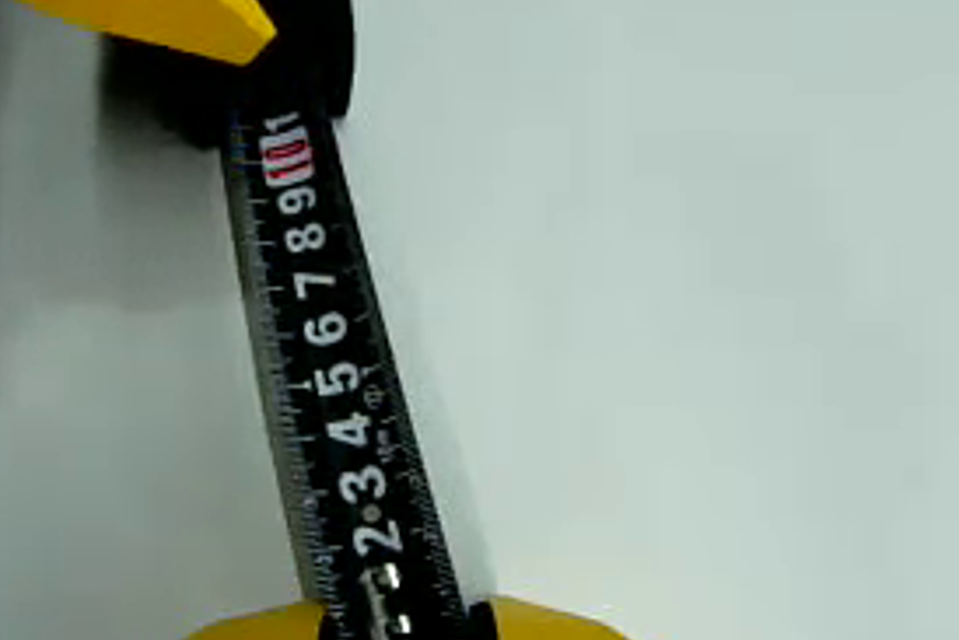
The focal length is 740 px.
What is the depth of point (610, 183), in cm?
16.5
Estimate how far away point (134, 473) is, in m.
0.14
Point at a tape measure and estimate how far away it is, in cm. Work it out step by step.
Pixel: (348, 463)
Endpoints: (264, 401), (392, 366)
Apparent span = √((392 − 264)² + (401 − 366)²) = 133 px
Real span ≈ 2.2 cm
Distance = focal length × real span / apparent span = 740 × 2.2 / 133 = 12.2 cm
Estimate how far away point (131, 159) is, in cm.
17.7
